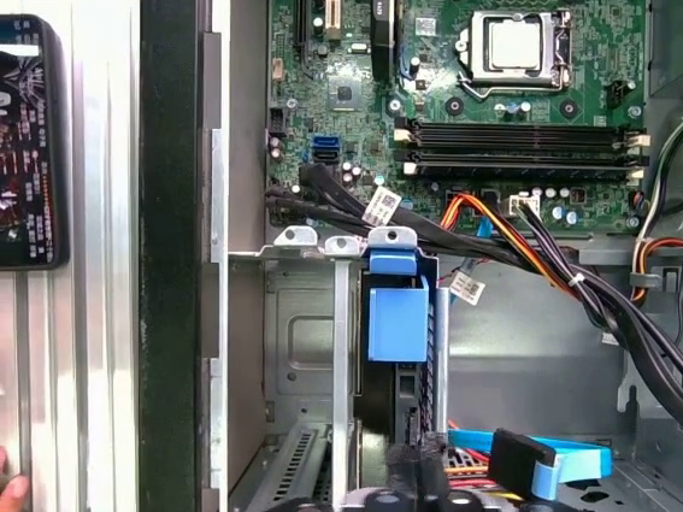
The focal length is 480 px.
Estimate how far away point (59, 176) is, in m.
0.31
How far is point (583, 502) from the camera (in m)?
0.26
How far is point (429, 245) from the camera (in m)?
0.25
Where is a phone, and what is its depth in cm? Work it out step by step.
Location: (33, 218)
Endpoints: (34, 16), (34, 269)
Apparent span = 269 - 16 = 253 px
True span: about 16.3 cm
Depth = focal length * true span / apparent span = 480 * 16.3 / 253 = 30.9 cm
